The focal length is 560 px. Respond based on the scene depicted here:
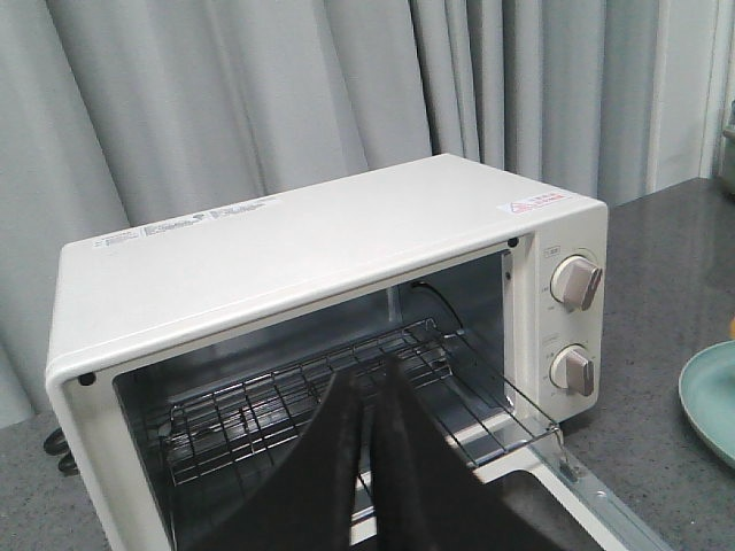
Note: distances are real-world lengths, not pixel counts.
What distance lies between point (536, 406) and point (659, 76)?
685mm

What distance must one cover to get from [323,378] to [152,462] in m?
0.196

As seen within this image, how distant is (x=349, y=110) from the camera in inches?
25.12

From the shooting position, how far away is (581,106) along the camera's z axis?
0.836m

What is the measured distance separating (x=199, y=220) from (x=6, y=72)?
22.0 cm

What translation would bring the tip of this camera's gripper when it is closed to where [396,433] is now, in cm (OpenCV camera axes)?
(0.5, -0.5, -2.9)

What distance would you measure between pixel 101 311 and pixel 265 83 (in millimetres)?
352

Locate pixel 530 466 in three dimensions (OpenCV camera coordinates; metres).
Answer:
(0.112, 0.148, 0.394)

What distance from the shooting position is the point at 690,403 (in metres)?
0.456

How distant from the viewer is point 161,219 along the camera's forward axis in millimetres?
611

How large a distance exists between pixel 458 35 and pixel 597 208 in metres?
0.405

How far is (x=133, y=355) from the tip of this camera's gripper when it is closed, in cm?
20.7

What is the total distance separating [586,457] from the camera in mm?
444

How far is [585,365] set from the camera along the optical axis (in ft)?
1.316

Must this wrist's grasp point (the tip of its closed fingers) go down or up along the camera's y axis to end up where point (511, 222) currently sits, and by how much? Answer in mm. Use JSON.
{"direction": "up", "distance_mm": 53}

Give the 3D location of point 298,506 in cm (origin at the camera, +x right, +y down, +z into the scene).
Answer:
(-0.8, 3.0, 6.7)

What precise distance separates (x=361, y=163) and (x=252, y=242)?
309 millimetres

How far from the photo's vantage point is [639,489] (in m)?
0.412

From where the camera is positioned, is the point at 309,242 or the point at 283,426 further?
the point at 283,426

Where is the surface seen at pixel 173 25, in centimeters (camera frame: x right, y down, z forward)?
(-18.4, -21.5, 54.2)

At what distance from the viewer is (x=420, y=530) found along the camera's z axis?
0.063m

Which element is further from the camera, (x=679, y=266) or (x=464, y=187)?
(x=679, y=266)

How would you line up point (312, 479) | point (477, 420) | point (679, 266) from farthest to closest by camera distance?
1. point (679, 266)
2. point (477, 420)
3. point (312, 479)

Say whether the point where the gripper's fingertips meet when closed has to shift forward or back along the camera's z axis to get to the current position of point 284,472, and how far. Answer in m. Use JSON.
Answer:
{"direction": "back", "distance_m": 0.041}

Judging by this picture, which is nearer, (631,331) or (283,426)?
(283,426)

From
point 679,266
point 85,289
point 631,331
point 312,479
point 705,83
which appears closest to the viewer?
point 312,479

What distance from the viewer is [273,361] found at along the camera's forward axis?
538mm
